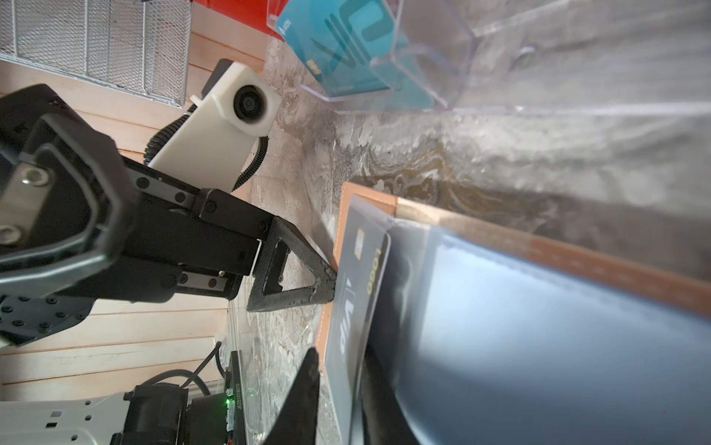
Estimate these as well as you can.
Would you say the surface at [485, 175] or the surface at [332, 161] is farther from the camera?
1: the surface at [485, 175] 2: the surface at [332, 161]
2

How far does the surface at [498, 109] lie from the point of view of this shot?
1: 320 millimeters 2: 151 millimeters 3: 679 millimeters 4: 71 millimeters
4

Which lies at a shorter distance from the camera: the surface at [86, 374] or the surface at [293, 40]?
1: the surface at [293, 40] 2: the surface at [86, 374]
1

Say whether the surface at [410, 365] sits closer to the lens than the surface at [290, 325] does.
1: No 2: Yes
2

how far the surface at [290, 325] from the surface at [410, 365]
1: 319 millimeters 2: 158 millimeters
2

